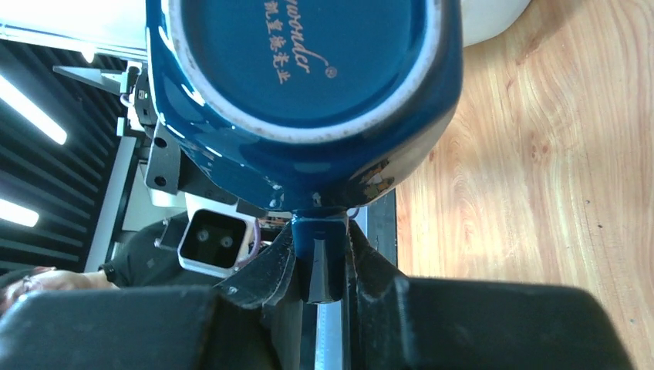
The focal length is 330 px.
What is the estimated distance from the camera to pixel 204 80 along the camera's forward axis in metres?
0.071

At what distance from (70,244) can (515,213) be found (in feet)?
15.861

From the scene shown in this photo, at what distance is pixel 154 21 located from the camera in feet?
0.235

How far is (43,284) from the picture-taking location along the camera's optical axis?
1.017 metres

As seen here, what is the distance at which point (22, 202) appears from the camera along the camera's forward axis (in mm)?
3169

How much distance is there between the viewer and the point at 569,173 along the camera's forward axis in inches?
8.93

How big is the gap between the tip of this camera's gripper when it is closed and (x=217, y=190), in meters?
0.100

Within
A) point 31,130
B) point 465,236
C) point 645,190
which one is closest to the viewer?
point 645,190

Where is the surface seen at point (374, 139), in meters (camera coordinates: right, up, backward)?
(0.011, 0.010, -0.073)

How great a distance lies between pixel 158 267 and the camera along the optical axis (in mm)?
1165

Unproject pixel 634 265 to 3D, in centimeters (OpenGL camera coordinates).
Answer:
(17.2, -4.6, -18.2)

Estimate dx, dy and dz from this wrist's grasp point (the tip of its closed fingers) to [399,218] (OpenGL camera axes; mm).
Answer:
(121, -35, -349)

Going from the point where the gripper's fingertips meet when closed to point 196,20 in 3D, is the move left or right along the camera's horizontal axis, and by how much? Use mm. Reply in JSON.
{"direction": "left", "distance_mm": 23}

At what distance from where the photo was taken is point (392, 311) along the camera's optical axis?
0.129 ft

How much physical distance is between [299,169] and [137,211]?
4.847m

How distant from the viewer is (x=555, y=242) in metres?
0.232

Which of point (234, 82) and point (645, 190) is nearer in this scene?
point (234, 82)

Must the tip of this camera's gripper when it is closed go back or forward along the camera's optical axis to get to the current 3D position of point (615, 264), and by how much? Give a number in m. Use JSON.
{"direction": "forward", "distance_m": 0.042}

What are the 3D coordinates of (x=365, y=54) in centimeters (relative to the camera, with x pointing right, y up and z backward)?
(1.0, 2.9, -7.5)

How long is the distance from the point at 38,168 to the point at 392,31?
14.031ft

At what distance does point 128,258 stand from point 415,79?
1349 mm

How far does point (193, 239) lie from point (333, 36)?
0.659ft

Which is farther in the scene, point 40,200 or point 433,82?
point 40,200

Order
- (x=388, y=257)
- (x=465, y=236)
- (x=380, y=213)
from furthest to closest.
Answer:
(x=380, y=213)
(x=388, y=257)
(x=465, y=236)

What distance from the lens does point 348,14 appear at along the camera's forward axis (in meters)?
0.077

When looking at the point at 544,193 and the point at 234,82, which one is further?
the point at 544,193

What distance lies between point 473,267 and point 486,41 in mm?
229
